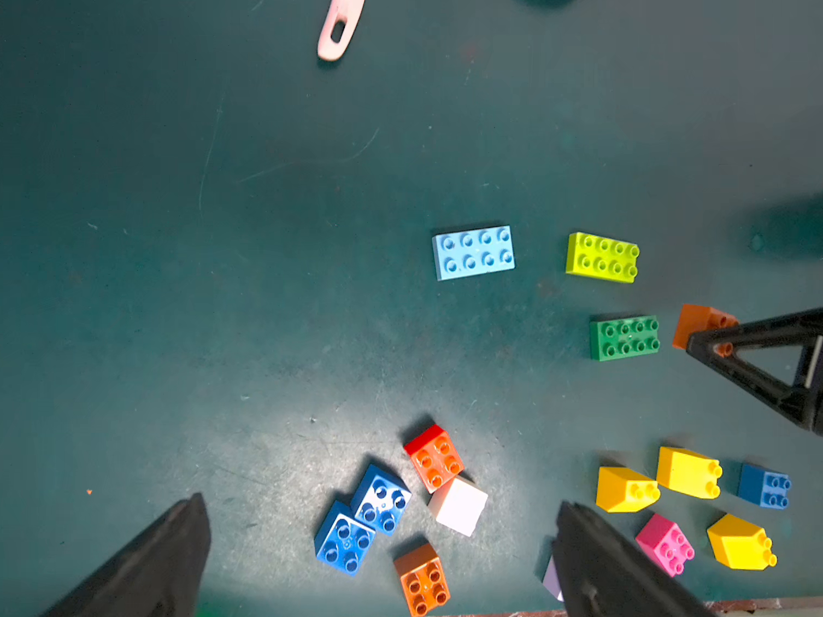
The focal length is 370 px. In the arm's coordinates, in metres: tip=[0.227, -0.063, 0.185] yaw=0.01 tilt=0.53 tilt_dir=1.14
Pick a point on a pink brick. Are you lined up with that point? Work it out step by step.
Pink brick: at (663, 540)
Going straight down, the gripper lands at: (323, 396)
Gap right in the picture ≈ 0.289 m
Gap up in the picture ≈ -0.128 m
Picture right, in the arm's axes = (cos(yaw), sin(yaw)) = (cos(0.01), sin(0.01)) = (1.000, 0.010)
Picture up, in the arm's axes = (-sin(yaw), cos(yaw)) = (-0.010, 1.000)
Move = gap right · picture right + gap up · picture up = 0.289 · (1.000, 0.010) + (-0.128) · (-0.010, 1.000) = (0.290, -0.125) m
Target = tip + move = (0.227, -0.063) + (0.290, -0.125) = (0.517, -0.188) m
Distance to move = √(0.290² + (-0.125)²) = 0.316 m
Lined up (within 0.02 m)? 0.316 ≥ 0.02, so no
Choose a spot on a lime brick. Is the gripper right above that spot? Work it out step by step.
Lime brick: at (601, 258)
Going straight down, the gripper lands at: (323, 396)
Gap right in the picture ≈ 0.229 m
Gap up in the picture ≈ 0.100 m
Picture right, in the arm's axes = (cos(yaw), sin(yaw)) = (cos(0.01), sin(0.01)) = (1.000, 0.010)
Picture up, in the arm's axes = (-sin(yaw), cos(yaw)) = (-0.010, 1.000)
Move = gap right · picture right + gap up · picture up = 0.229 · (1.000, 0.010) + 0.100 · (-0.010, 1.000) = (0.228, 0.102) m
Target = tip + move = (0.227, -0.063) + (0.228, 0.102) = (0.455, 0.039) m
Distance to move = √(0.228² + 0.102²) = 0.250 m
Lined up (within 0.02 m)? 0.250 ≥ 0.02, so no
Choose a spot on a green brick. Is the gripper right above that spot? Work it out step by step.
Green brick: at (626, 338)
Going straight down, the gripper lands at: (323, 396)
Gap right in the picture ≈ 0.252 m
Gap up in the picture ≈ 0.037 m
Picture right, in the arm's axes = (cos(yaw), sin(yaw)) = (cos(0.01), sin(0.01)) = (1.000, 0.010)
Picture up, in the arm's axes = (-sin(yaw), cos(yaw)) = (-0.010, 1.000)
Move = gap right · picture right + gap up · picture up = 0.252 · (1.000, 0.010) + 0.037 · (-0.010, 1.000) = (0.252, 0.040) m
Target = tip + move = (0.227, -0.063) + (0.252, 0.040) = (0.479, -0.023) m
Distance to move = √(0.252² + 0.040²) = 0.255 m
Lined up (within 0.02 m)? 0.255 ≥ 0.02, so no
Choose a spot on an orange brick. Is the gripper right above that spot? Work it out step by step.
Orange brick: at (418, 568)
Going straight down, the gripper lands at: (323, 396)
Gap right in the picture ≈ 0.067 m
Gap up in the picture ≈ -0.118 m
Picture right, in the arm's axes = (cos(yaw), sin(yaw)) = (cos(0.01), sin(0.01)) = (1.000, 0.010)
Picture up, in the arm's axes = (-sin(yaw), cos(yaw)) = (-0.010, 1.000)
Move = gap right · picture right + gap up · picture up = 0.067 · (1.000, 0.010) + (-0.118) · (-0.010, 1.000) = (0.068, -0.117) m
Target = tip + move = (0.227, -0.063) + (0.068, -0.117) = (0.295, -0.180) m
Distance to move = √(0.068² + (-0.117)²) = 0.135 m
Lined up (within 0.02 m)? 0.135 ≥ 0.02, so no
